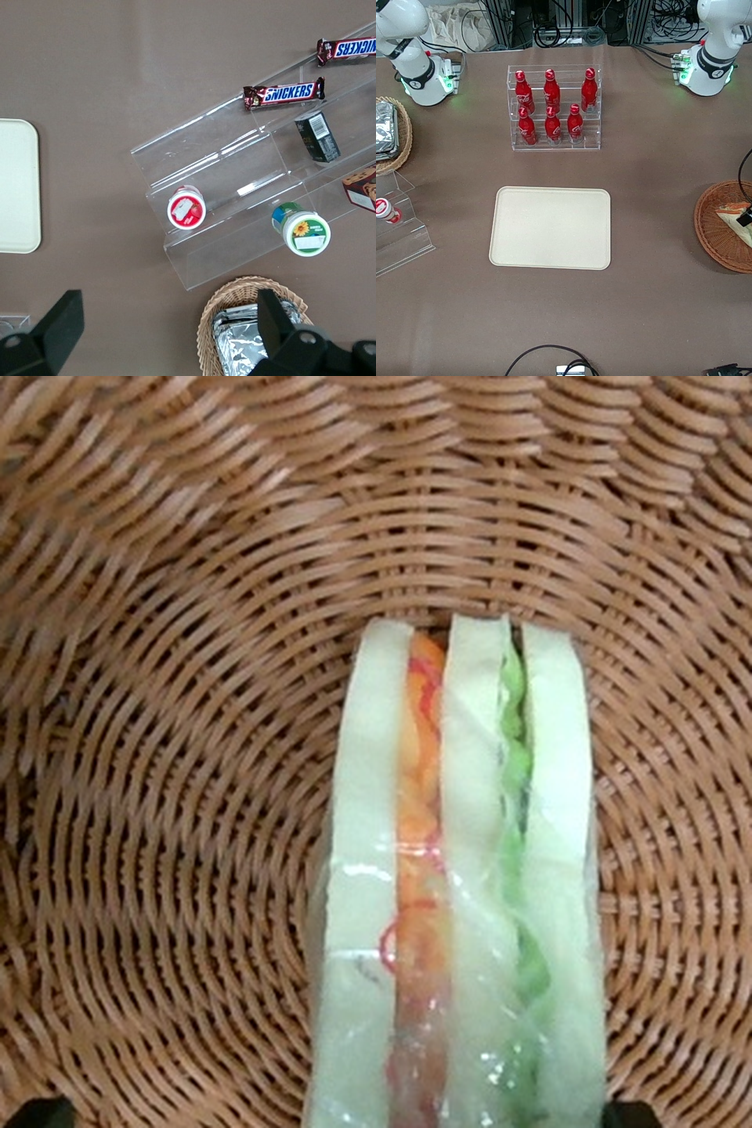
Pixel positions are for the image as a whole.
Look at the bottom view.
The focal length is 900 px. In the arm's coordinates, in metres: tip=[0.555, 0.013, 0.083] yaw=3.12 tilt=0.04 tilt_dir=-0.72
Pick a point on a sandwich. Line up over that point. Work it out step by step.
Sandwich: at (454, 1025)
Where the gripper would land: (347, 1115)
Gap right in the picture ≈ 0.020 m
Gap up in the picture ≈ 0.015 m
Picture right, in the arm's axes = (cos(yaw), sin(yaw)) = (cos(3.12), sin(3.12)) = (-1.000, 0.022)
Picture up, in the arm's axes = (-sin(yaw), cos(yaw)) = (-0.022, -1.000)
Move = gap right * picture right + gap up * picture up = 0.020 * (-1.000, 0.022) + 0.015 * (-0.022, -1.000) = (-0.020, -0.015) m
Target = tip + move = (0.555, 0.013) + (-0.020, -0.015) = (0.535, -0.002) m
Length of the move = sqrt((-0.020)^2 + (-0.015)^2) = 0.025 m
Lined up before the move (within 0.02 m)? 0.025 >= 0.02, so no
